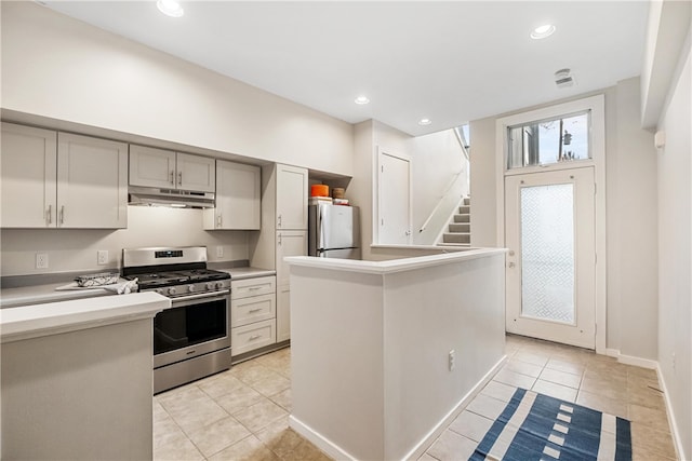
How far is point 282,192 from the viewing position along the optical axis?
3643mm

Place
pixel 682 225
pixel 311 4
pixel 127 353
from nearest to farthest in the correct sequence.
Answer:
pixel 127 353
pixel 682 225
pixel 311 4

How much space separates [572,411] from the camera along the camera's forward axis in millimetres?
2262

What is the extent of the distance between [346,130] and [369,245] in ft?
5.56

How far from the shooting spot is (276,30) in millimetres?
2479

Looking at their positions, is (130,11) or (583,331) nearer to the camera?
(130,11)

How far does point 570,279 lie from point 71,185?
4985 mm

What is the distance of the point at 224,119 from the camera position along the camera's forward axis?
123 inches

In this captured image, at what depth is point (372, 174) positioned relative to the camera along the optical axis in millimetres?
4355

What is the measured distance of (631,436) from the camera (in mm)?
1979

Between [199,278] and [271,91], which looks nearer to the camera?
[199,278]

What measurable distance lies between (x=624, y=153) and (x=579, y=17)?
1.66m

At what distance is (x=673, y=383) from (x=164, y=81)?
178 inches

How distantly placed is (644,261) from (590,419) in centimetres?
183

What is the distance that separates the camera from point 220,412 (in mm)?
2299

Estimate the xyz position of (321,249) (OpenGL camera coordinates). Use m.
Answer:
(-0.31, -0.24, -3.89)

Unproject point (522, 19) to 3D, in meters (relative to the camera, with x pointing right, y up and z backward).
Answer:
(1.33, 1.58, -2.33)

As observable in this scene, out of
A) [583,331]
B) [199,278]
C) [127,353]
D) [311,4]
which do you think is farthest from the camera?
[583,331]

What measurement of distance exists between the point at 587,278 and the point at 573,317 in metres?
0.49

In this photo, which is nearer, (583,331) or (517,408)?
(517,408)

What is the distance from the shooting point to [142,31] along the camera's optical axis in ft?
8.09

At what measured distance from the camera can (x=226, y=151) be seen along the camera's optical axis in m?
3.11

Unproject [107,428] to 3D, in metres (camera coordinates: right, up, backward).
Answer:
(-0.80, -0.66, -1.04)
